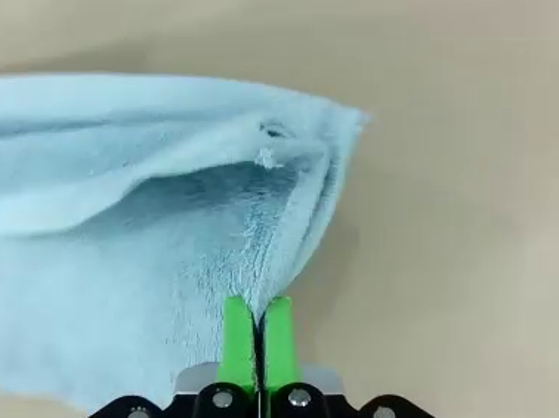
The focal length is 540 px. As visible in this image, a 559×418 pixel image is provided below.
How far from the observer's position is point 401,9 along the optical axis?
22.5 cm

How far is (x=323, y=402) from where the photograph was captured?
10.3cm

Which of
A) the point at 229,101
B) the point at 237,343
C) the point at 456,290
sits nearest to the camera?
the point at 237,343

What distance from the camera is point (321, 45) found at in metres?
0.227

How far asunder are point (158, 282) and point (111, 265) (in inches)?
0.90

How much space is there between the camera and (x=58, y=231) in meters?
0.227

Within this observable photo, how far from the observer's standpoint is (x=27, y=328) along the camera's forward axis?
23.8 cm

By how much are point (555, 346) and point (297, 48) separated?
0.223 metres

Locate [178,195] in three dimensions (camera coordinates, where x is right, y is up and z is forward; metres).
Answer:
(-0.041, 0.005, 0.212)

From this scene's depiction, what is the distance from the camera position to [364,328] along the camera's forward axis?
0.267m

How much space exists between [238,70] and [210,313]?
0.349ft

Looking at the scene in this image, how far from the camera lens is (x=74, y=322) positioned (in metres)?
0.236

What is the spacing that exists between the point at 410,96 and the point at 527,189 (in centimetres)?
8.0

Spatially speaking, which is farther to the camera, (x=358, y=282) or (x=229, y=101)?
(x=358, y=282)

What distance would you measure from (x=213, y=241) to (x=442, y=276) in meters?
0.121

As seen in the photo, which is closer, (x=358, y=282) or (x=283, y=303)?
(x=283, y=303)

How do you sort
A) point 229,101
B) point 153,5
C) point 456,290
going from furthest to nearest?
point 456,290, point 153,5, point 229,101

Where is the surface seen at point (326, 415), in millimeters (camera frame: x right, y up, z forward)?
(9, -40, 99)

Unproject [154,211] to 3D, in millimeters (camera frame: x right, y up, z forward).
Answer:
(-51, -1, 216)

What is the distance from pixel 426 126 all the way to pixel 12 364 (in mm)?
237

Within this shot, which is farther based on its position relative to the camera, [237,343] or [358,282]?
[358,282]

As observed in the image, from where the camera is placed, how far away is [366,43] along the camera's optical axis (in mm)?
228

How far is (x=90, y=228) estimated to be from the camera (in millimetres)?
223
